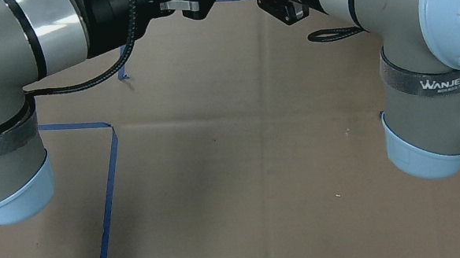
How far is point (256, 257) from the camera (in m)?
0.80
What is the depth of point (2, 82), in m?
0.43
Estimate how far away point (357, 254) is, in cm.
79.2
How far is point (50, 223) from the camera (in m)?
0.83
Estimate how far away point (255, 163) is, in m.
0.86
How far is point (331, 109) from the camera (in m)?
0.89
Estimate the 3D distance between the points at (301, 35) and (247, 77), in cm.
12.2
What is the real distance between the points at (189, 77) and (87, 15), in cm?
47.0
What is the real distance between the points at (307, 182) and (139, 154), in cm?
26.9
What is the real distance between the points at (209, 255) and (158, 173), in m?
0.15
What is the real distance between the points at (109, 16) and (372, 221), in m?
0.51
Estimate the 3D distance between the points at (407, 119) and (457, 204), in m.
0.41
